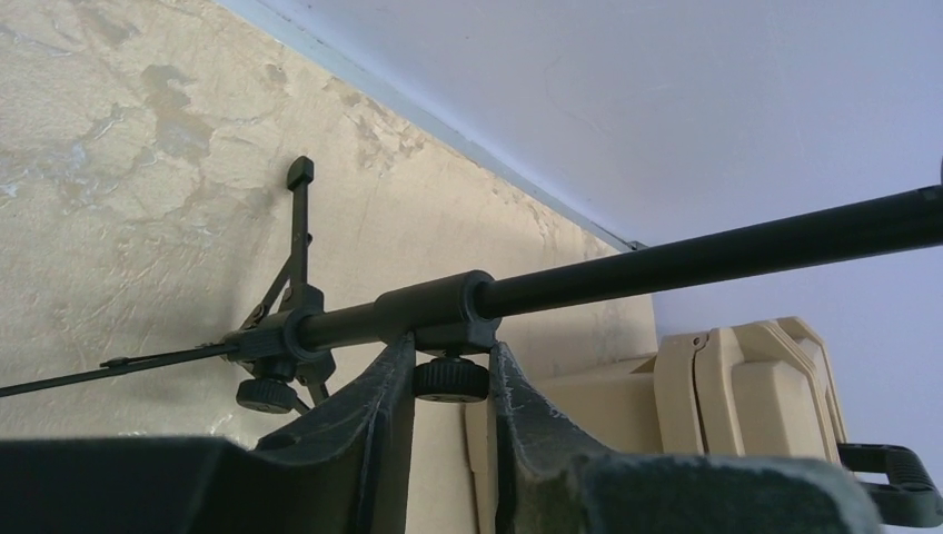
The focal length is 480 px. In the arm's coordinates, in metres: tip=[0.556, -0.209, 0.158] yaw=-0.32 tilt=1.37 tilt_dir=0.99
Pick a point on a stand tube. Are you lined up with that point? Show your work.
Stand tube: pixel (712, 250)
Spot straight below the gripper: (453, 349)
Gap right in the image ≈ -0.005 m (measured parallel to the ground, though from here the point appears right of the landing spot)
Gap up in the image ≈ 0.009 m
Image right, in the arm's axes = (cos(yaw), sin(yaw)) = (cos(-0.32), sin(-0.32)) = (0.949, -0.315)
Image up, in the arm's axes = (-sin(yaw), cos(yaw)) = (0.315, 0.949)
Move = gap right × image right + gap up × image up = -0.005 × (0.949, -0.315) + 0.009 × (0.315, 0.949) = (-0.002, 0.010) m
Target = tip + move = (0.556, -0.209) + (-0.002, 0.010) = (0.554, -0.199) m
Distance to move = √((-0.002)² + 0.010²) = 0.010 m
Lined up (within 0.02 m)? 0.010 < 0.02, so yes
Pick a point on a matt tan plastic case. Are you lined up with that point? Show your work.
Matt tan plastic case: pixel (756, 389)
Spot straight below the gripper: (453, 349)
Gap right in the image ≈ 0.156 m
Gap up in the image ≈ 0.000 m
Image right, in the arm's axes = (cos(yaw), sin(yaw)) = (cos(-0.32), sin(-0.32)) = (0.949, -0.315)
Image up, in the arm's axes = (-sin(yaw), cos(yaw)) = (0.315, 0.949)
Move = gap right × image right + gap up × image up = 0.156 × (0.949, -0.315) + 0.000 × (0.315, 0.949) = (0.148, -0.049) m
Target = tip + move = (0.556, -0.209) + (0.148, -0.049) = (0.704, -0.258) m
Distance to move = √(0.148² + (-0.049)²) = 0.156 m
Lined up (within 0.02 m)? 0.156 ≥ 0.02, so no
